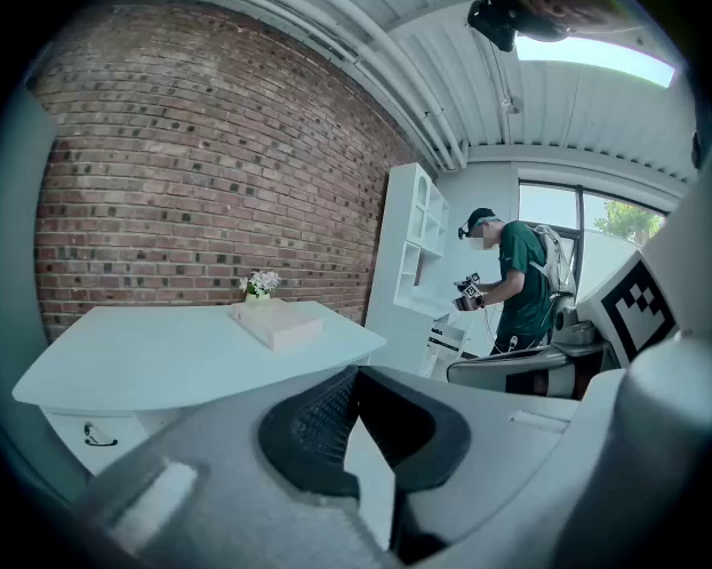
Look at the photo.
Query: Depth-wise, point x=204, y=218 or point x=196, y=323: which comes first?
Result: Point x=196, y=323
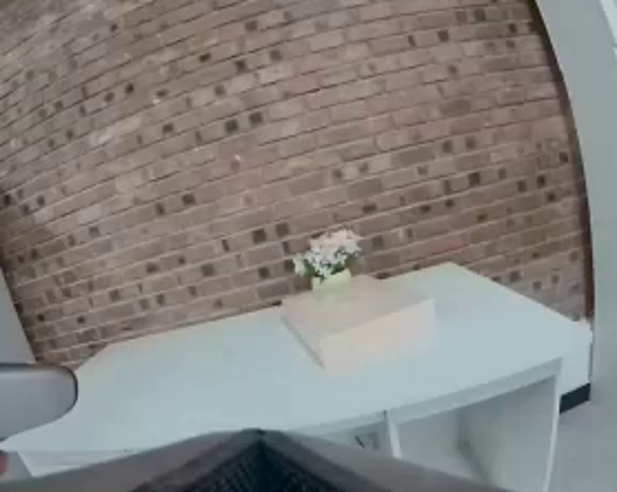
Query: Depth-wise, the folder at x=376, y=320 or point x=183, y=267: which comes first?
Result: The folder at x=376, y=320
